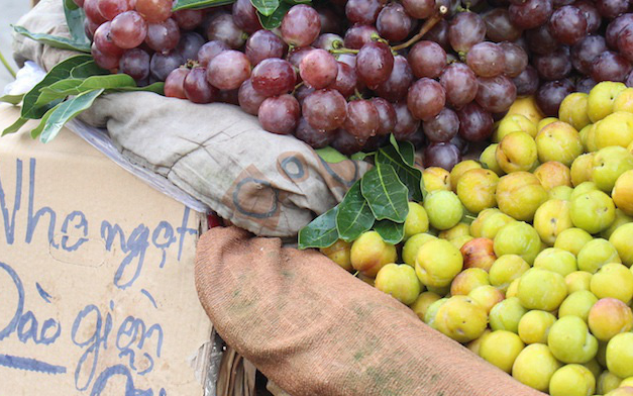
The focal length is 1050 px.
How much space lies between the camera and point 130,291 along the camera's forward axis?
1629 millimetres

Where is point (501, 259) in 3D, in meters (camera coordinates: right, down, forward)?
(0.25, 0.08, 1.45)

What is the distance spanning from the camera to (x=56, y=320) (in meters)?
1.68

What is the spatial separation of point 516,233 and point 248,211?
1.24 feet

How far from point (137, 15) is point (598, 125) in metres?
0.70

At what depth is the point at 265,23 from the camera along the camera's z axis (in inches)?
60.4

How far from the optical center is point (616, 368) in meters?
1.28

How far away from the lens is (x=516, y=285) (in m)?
1.40

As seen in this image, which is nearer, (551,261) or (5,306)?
(551,261)

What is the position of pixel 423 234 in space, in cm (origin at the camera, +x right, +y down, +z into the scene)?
(15, 5, 152)

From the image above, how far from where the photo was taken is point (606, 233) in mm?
1505

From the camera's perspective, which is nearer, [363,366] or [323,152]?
[363,366]

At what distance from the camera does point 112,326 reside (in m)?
1.64

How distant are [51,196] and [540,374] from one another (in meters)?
0.83

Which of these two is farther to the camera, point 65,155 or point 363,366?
point 65,155

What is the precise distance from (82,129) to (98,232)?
0.17m

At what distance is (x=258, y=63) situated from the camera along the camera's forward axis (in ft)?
5.07

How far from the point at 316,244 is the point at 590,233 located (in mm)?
383

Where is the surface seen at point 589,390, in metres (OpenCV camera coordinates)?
(0.33, 0.23, 1.30)

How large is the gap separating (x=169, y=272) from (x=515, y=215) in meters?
0.53

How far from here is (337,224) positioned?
4.89ft
